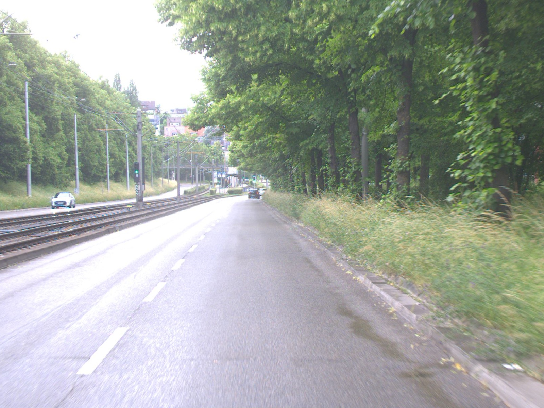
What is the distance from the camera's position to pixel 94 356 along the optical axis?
34.0 feet

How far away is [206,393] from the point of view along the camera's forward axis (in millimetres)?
8690

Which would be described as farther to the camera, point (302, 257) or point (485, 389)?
point (302, 257)

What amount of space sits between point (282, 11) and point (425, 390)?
64.3ft

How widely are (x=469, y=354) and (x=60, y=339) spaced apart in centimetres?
409

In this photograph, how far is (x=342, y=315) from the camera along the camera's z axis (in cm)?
1401

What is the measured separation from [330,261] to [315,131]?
29.3 metres

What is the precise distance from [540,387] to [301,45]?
89.6ft

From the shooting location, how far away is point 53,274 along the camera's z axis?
1972 centimetres

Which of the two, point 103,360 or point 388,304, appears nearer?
point 103,360

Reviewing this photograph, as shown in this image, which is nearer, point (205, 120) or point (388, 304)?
point (388, 304)

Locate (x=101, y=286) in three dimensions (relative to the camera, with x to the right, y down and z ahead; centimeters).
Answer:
(-259, 124, 1763)

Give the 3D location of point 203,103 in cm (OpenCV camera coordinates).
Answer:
(-314, -457, 5324)

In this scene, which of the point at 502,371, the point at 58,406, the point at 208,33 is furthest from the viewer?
the point at 208,33

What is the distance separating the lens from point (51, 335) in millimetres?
11895

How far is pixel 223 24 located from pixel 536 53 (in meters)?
6.54

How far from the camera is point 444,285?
13079mm

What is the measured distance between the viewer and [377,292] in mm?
16920

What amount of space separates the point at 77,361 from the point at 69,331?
2.07 m

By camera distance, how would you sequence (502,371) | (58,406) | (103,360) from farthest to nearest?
(103,360), (502,371), (58,406)

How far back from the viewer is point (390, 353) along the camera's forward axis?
36.2ft

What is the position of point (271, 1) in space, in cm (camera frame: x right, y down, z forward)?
(-1, -424, 2459)

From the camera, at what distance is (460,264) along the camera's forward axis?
12.3 meters
